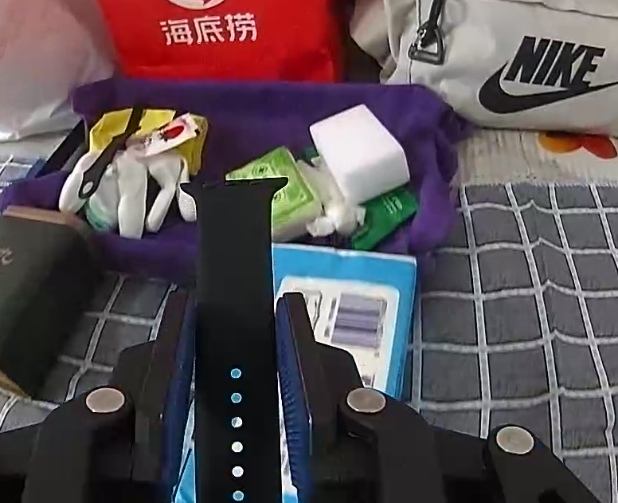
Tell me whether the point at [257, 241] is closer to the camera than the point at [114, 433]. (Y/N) N
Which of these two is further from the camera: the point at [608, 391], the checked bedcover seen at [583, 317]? checked bedcover seen at [583, 317]
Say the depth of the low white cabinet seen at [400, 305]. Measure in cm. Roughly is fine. Not in this picture
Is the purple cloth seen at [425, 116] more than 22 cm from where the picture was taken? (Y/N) Y
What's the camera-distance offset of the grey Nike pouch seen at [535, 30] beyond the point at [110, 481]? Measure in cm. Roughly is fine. 28
